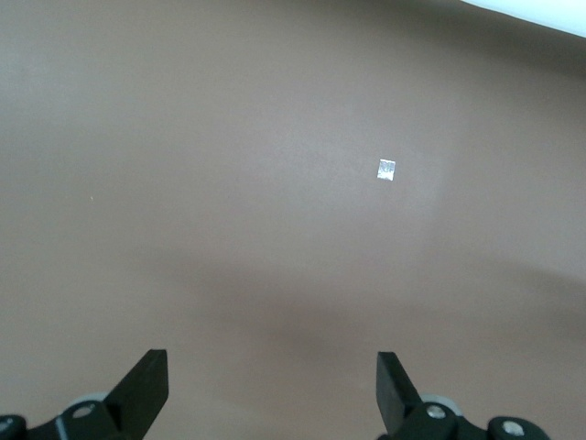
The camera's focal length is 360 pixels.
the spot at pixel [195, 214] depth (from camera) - 57.2 cm
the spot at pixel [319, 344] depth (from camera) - 57.5 cm
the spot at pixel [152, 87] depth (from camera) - 56.6 cm
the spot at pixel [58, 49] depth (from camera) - 56.7 cm
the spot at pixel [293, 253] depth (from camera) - 57.0 cm
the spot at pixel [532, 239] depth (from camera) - 55.9 cm
